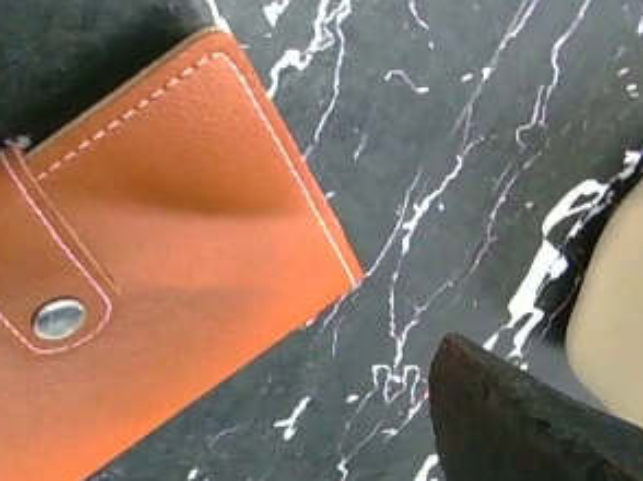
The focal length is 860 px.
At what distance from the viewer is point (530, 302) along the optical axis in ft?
0.883

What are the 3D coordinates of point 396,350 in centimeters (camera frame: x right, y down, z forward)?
(2.0, 3.1, 24.6)

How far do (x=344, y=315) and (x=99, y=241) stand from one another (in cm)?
9.1

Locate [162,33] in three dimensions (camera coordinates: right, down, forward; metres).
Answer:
(-0.028, -0.036, 0.147)

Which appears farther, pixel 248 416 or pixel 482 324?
pixel 482 324

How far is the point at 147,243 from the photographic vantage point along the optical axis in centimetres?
15.0

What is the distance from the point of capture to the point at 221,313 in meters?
0.170

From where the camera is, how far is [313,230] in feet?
0.558

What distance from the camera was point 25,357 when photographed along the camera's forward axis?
0.150 meters

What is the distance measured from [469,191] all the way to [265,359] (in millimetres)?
66

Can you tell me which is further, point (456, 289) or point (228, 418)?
point (456, 289)

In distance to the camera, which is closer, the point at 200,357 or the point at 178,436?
the point at 200,357

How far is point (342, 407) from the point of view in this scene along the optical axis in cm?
24.9

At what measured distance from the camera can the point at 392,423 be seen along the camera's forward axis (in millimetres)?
270

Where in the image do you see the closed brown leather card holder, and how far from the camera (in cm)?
(143, 248), 15.1 cm

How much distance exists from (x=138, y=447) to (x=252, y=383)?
3.3 cm

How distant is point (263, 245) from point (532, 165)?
9.2 cm

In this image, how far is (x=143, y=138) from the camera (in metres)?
0.139
